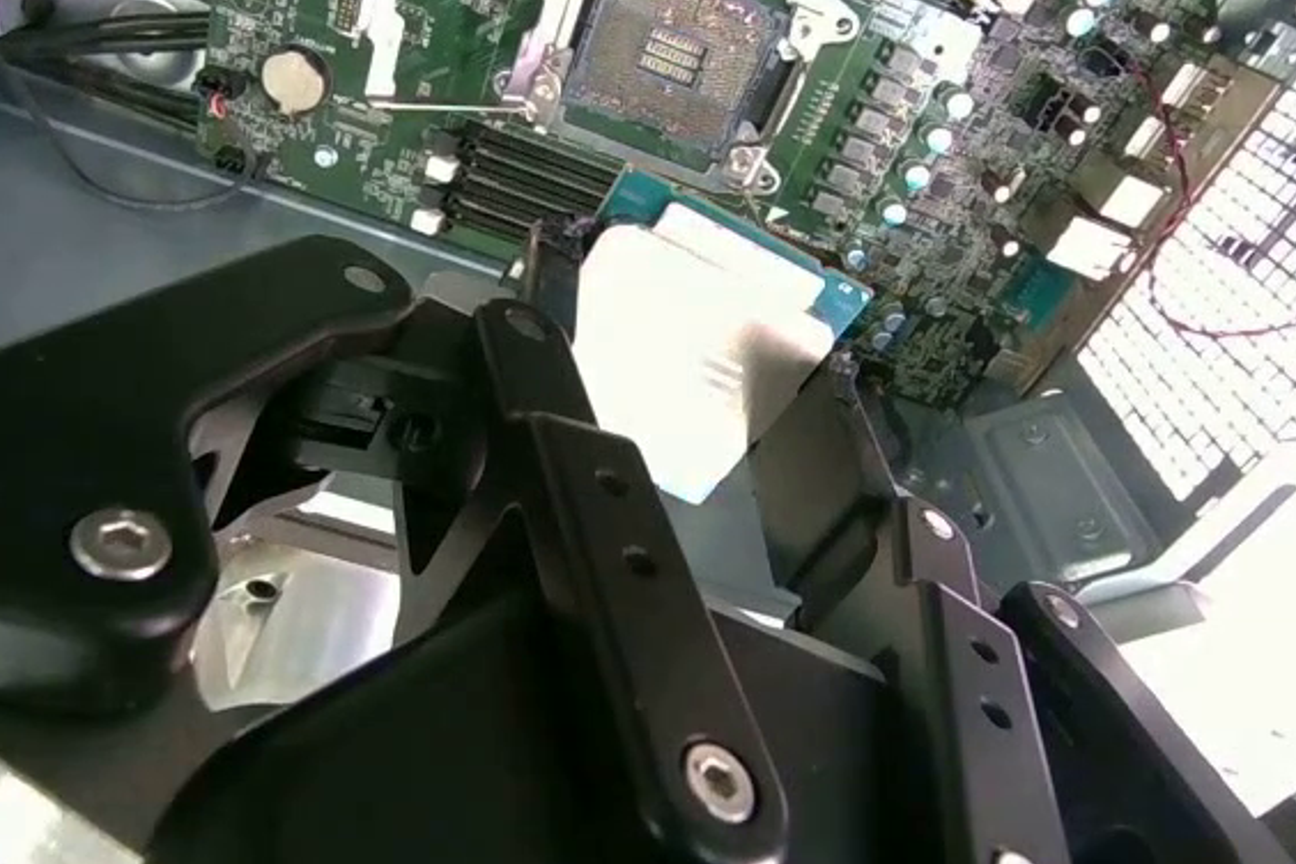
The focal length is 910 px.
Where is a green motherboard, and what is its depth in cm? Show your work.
Pixel: (876, 47)
Opposite edges: (203, 126), (1117, 126)
Size in the image = 1117 - 203 = 914 px
True size ≈ 30.8 cm
Distance = focal length × true size / size in the image = 910 × 30.8 / 914 = 30.7 cm
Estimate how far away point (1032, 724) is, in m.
0.09
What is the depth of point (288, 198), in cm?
32.0
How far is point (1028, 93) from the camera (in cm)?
29.6
